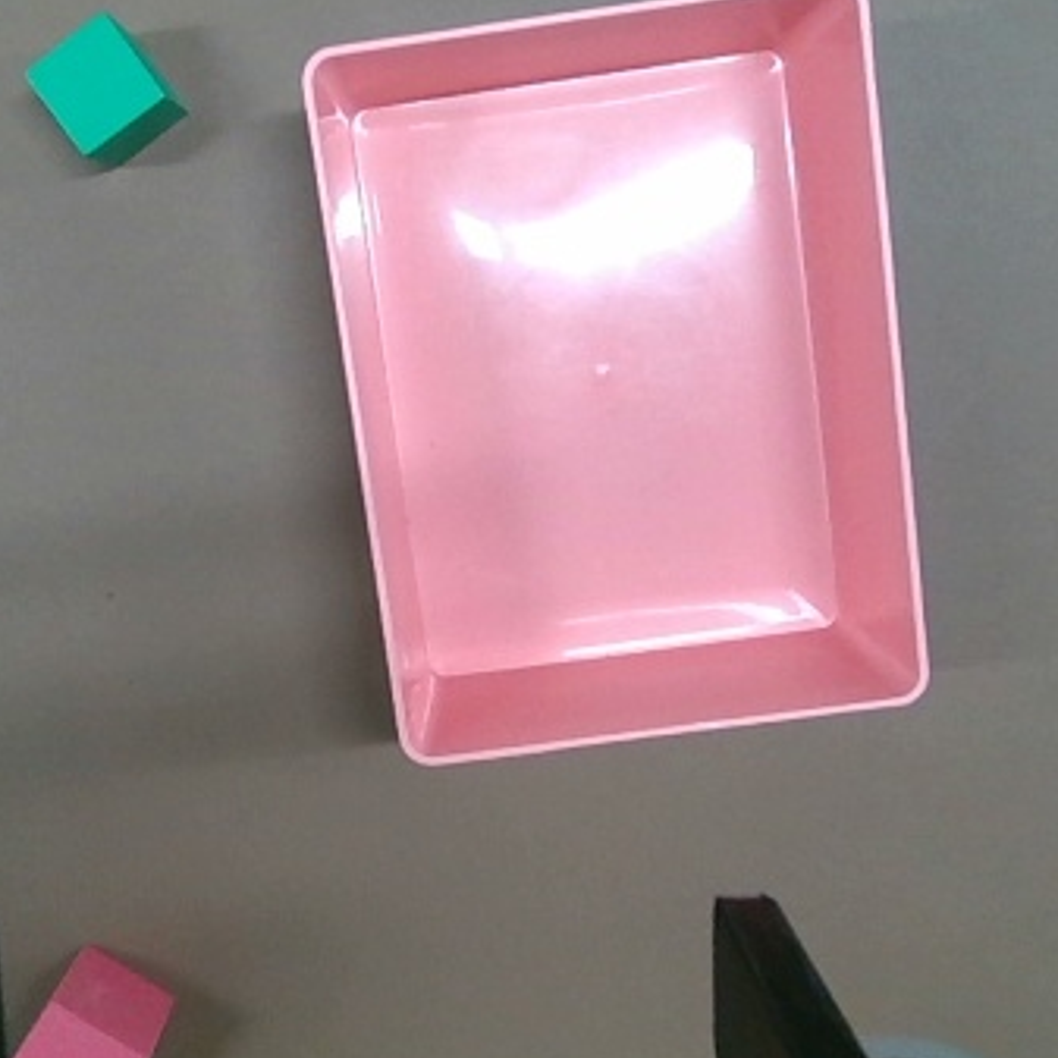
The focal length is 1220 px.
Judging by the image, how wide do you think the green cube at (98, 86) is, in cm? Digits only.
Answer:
5.2
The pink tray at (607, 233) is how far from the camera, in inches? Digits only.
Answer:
24.2
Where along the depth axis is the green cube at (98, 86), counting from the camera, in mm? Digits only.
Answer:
569
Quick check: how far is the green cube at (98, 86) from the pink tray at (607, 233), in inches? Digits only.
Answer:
10.1
